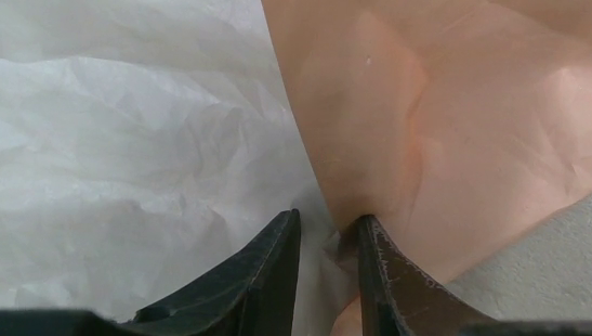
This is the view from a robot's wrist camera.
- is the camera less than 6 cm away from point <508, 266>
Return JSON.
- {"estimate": false}
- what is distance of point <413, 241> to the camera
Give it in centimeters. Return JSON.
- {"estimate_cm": 14.6}
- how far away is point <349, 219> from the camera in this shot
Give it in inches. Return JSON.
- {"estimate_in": 5.9}
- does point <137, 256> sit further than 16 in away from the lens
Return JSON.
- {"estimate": false}
